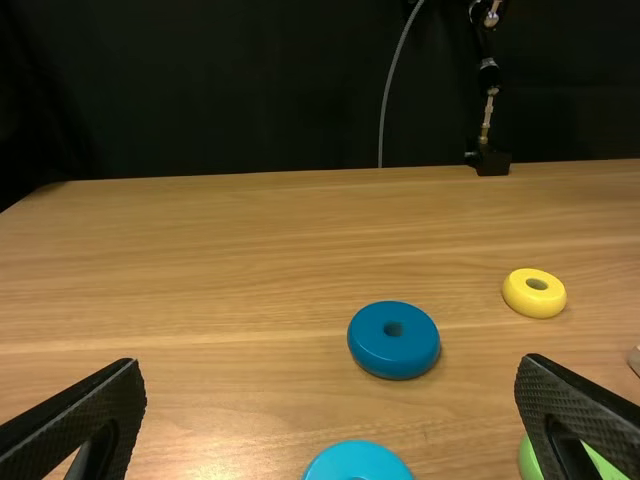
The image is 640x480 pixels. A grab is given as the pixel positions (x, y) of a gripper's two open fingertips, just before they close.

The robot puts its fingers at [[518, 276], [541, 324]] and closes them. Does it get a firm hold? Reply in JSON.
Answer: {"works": true}

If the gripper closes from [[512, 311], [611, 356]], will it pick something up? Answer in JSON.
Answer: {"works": false, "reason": "slips"}

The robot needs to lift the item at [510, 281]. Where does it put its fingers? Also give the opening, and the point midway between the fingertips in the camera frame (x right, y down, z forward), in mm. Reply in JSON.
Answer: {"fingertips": [[489, 285], [578, 313]], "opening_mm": 70, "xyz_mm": [176, 52, 329]}

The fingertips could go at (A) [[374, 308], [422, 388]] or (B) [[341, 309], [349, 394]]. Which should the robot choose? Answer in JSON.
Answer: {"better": "A", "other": "slips"}

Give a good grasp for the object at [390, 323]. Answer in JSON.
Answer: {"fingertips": [[334, 337], [452, 353]]}

